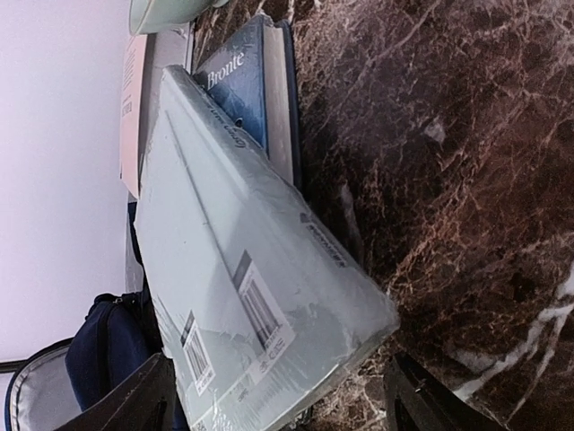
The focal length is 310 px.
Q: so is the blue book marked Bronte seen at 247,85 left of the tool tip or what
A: yes
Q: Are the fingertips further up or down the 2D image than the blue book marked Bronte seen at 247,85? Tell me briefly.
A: In the 2D image, the fingertips appear further down.
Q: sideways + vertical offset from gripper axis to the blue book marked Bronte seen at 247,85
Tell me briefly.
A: You'd move 1.6 cm left and 8.4 cm up.
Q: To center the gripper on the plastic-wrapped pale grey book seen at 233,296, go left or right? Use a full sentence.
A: The plastic-wrapped pale grey book seen at 233,296 is positioned to the gripper's left.
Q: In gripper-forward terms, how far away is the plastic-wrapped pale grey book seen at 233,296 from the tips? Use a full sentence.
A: Along the gripper's pointing direction, the plastic-wrapped pale grey book seen at 233,296 lies ahead of the fingertips by 1.7 cm.
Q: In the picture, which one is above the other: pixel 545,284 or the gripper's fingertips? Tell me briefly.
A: Pixel 545,284 appears above the gripper's fingertips in the picture.
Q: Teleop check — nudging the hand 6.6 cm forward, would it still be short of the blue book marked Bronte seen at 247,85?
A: yes
